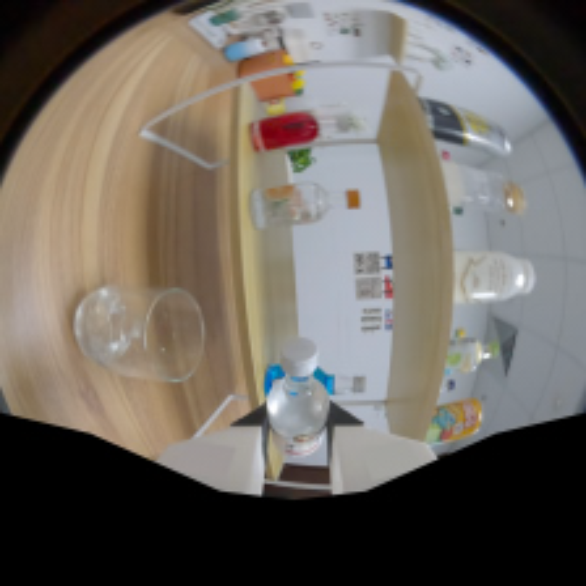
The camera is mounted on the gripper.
Which is further off, pixel x=354, y=260 or pixel x=393, y=338?
pixel x=354, y=260
Which one is less deep in the scene, pixel x=446, y=425 or pixel x=461, y=231?
pixel x=446, y=425
Distance of pixel x=184, y=234 relative to pixel x=464, y=359 (millimetres)? Spell it out.
four hundred nine millimetres
Is pixel x=378, y=234 more in the foreground than pixel x=464, y=359? Write 1 for yes and 0 for no.
0
More than 200 millimetres between the camera and pixel x=184, y=234? Write 1 for yes and 0 for no.
1
